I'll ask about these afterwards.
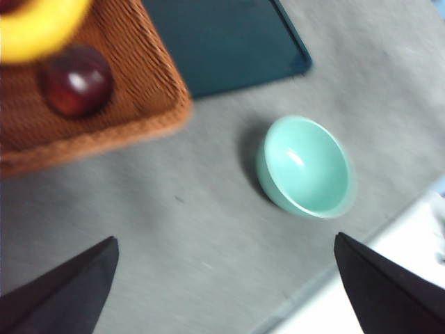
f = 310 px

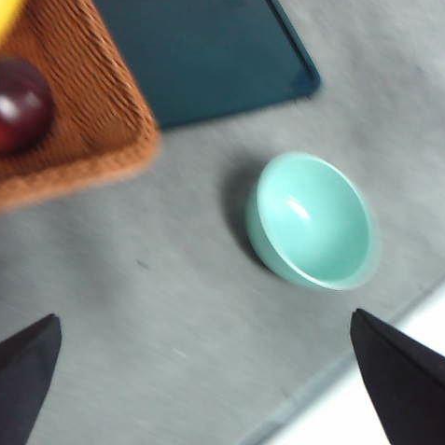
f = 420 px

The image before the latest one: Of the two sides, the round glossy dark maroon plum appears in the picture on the left.
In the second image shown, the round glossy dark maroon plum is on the left.
